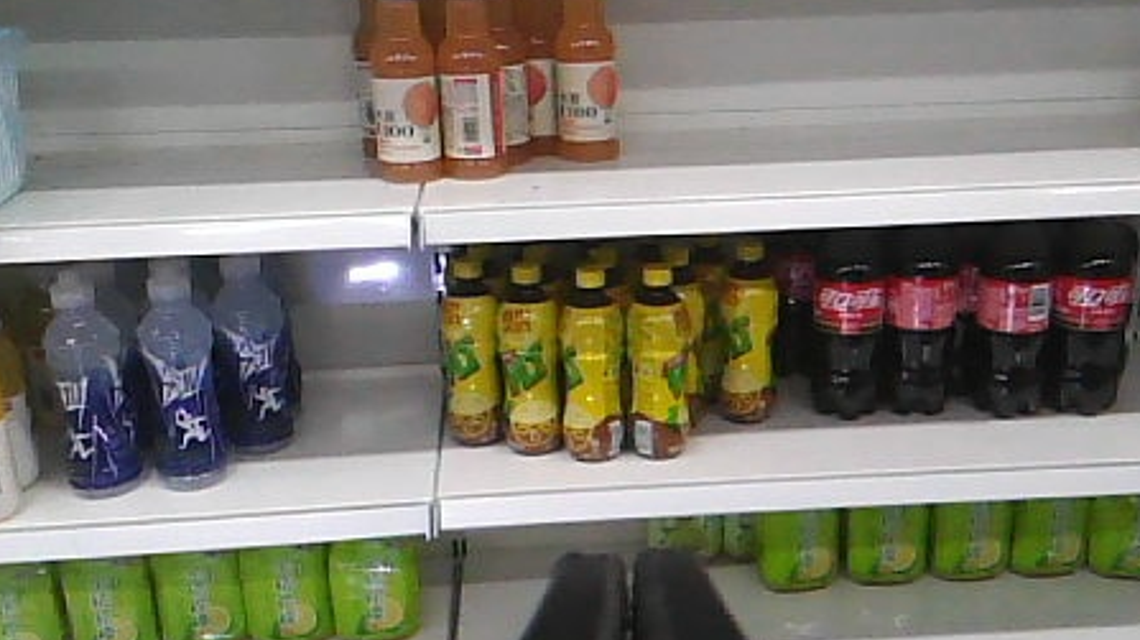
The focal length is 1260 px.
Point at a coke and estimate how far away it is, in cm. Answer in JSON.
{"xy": [1095, 291], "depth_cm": 135.4}
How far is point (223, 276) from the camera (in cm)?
131.8
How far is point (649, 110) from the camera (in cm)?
149.3
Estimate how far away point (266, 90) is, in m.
1.444
